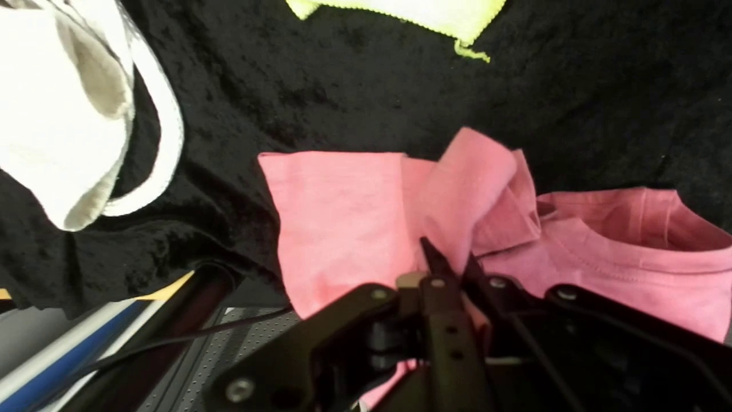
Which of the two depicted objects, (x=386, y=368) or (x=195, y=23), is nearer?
(x=386, y=368)

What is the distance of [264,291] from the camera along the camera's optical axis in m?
0.315

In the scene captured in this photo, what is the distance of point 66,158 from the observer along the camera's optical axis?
27.9 cm

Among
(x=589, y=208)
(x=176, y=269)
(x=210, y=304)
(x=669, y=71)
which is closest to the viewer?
(x=669, y=71)

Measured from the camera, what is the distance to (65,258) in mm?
349

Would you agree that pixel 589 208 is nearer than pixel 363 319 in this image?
No

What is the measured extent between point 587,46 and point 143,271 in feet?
1.152

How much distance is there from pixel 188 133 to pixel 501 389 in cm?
26.1

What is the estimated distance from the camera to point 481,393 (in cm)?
7.4

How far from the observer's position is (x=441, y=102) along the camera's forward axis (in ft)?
0.802

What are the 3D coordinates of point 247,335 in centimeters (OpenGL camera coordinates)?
(-35.9, -37.7, -124.9)

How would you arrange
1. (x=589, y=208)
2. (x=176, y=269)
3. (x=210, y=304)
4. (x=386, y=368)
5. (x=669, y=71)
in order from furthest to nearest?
(x=176, y=269)
(x=210, y=304)
(x=589, y=208)
(x=669, y=71)
(x=386, y=368)

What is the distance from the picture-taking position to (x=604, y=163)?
239 mm

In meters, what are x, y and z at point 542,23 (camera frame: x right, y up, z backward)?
(0.090, 0.096, -0.217)

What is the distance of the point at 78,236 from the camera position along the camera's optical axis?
347mm

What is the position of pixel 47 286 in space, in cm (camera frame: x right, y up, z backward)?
(-27.7, -6.8, -36.4)

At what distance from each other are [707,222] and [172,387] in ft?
3.110

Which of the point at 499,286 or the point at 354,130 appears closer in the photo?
the point at 499,286

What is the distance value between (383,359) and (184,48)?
22.9 centimetres

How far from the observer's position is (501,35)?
0.223 m

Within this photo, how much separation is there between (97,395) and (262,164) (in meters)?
0.144

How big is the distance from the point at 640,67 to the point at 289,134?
20.0cm

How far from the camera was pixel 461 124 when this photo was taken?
0.811 ft
